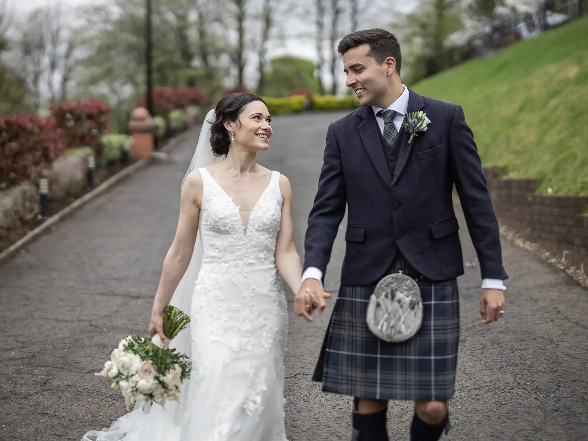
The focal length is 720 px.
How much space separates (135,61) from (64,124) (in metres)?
24.9

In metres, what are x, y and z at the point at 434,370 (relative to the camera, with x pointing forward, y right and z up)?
(3.32, 0.65, -0.69)

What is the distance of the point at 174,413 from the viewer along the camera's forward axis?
14.5ft

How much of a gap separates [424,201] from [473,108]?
13.6 metres

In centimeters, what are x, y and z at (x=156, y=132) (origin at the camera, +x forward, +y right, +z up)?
(2288, -435, 278)

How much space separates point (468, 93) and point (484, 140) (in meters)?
6.18

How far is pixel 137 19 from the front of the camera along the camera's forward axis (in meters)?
39.5

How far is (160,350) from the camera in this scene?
3.91 meters

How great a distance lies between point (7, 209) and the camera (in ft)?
35.9

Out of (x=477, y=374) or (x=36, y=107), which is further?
(x=36, y=107)

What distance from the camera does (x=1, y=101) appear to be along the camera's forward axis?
33.0 meters

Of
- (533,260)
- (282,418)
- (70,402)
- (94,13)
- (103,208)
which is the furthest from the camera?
(94,13)

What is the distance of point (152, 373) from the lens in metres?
3.75

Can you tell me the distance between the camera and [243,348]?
13.0ft

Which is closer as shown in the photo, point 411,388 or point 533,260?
point 411,388

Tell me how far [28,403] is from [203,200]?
88.7 inches

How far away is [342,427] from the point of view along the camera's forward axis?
4.77 meters

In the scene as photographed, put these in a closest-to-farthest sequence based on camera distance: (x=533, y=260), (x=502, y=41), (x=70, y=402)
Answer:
1. (x=70, y=402)
2. (x=533, y=260)
3. (x=502, y=41)

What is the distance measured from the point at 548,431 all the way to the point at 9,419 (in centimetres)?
357

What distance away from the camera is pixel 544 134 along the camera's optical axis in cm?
1154

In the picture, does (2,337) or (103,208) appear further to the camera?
(103,208)

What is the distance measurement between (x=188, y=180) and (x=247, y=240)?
0.52m

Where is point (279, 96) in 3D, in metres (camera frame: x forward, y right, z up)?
(50.80, -1.00, 8.73)
